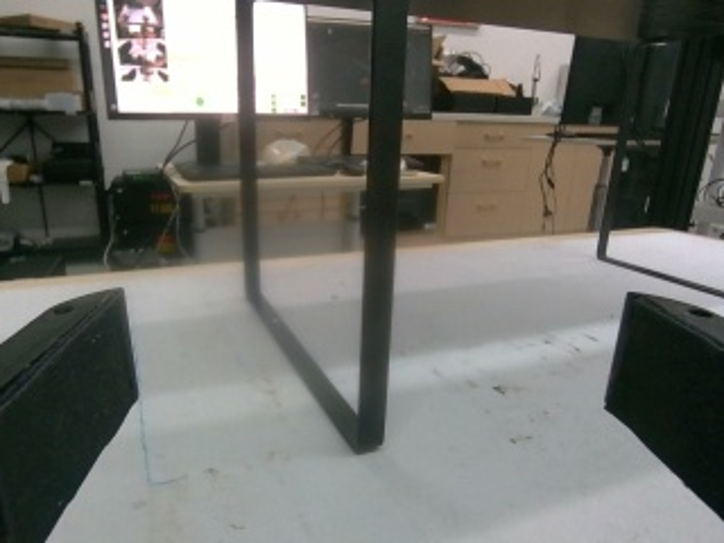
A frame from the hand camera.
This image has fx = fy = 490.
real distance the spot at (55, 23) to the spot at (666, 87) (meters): 2.55
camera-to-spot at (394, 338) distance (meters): 0.31
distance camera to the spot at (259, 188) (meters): 0.35
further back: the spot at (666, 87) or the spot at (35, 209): spot at (35, 209)
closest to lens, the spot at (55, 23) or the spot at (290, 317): spot at (290, 317)
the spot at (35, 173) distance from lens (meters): 2.41
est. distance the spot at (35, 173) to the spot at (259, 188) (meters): 2.67
